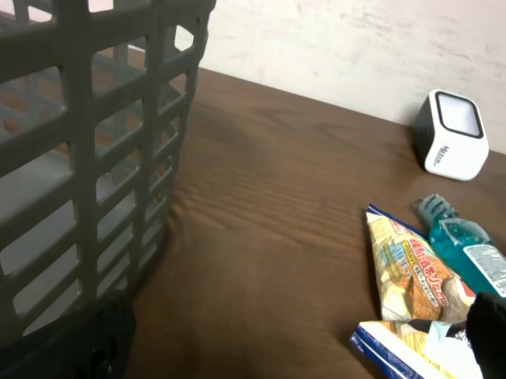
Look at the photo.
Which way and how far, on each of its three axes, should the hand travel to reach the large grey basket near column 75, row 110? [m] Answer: 0.067 m left, 0.049 m up and 0.033 m forward
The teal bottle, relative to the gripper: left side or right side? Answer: Right
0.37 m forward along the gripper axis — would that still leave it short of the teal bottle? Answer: No
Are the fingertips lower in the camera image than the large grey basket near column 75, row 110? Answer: Yes
